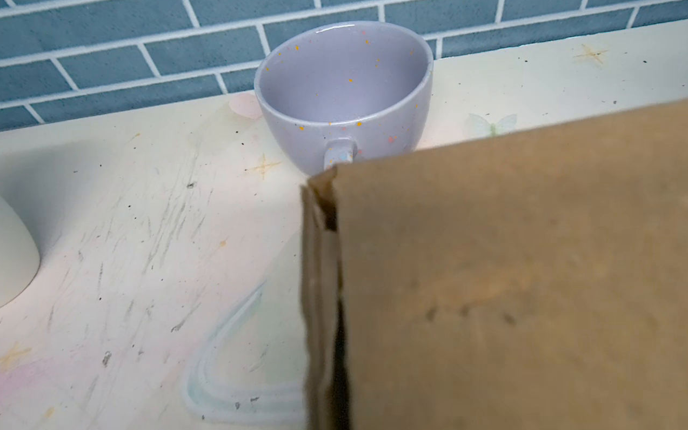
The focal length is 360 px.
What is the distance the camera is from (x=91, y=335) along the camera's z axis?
243 mm

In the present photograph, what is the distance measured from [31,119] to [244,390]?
443 mm

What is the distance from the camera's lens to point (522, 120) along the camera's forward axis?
300 millimetres

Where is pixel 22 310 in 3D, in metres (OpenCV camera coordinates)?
(-0.217, 0.060, 0.263)

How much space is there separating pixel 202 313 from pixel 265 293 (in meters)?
0.040

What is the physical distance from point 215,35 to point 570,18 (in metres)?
0.387

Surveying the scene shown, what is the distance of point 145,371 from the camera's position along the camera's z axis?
22.0 cm

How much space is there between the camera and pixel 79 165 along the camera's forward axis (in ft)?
1.173

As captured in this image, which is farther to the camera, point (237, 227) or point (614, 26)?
point (614, 26)

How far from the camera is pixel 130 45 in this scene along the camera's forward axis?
39.6 centimetres

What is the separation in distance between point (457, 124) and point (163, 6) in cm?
30.4

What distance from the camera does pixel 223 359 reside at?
21.7cm

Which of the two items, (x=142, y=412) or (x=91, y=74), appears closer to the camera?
(x=142, y=412)

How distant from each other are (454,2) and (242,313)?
34.8 cm

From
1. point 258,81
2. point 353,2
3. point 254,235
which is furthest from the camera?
point 353,2

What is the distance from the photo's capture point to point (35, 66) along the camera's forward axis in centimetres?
40.9

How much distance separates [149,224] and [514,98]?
1.065 ft

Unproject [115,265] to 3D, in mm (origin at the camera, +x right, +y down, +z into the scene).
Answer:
(-163, 34, 274)

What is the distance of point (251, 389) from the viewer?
0.203m

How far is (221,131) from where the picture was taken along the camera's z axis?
1.162 feet

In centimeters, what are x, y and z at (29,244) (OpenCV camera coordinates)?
(-22.4, 1.9, 27.7)

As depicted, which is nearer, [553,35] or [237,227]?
[237,227]

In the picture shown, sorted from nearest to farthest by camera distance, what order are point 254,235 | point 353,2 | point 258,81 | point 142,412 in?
point 142,412 → point 258,81 → point 254,235 → point 353,2
